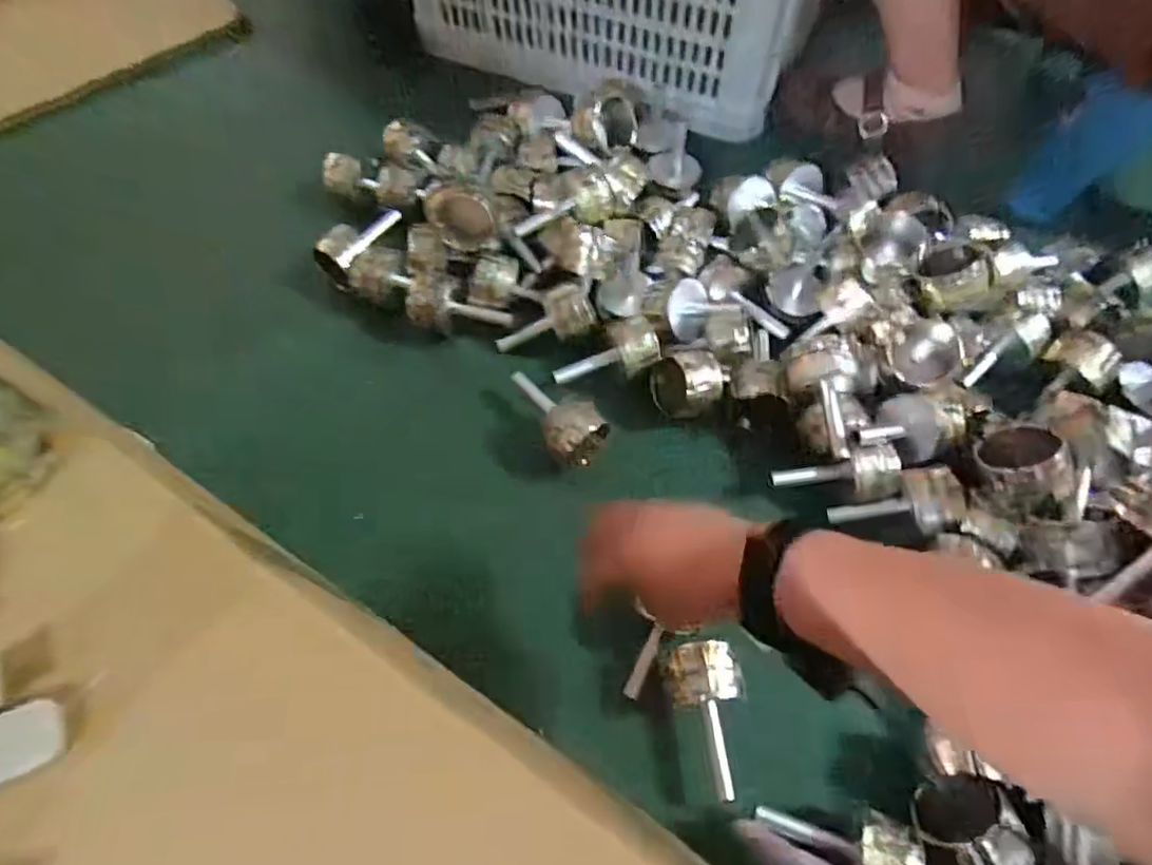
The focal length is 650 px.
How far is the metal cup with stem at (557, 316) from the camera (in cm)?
67.9
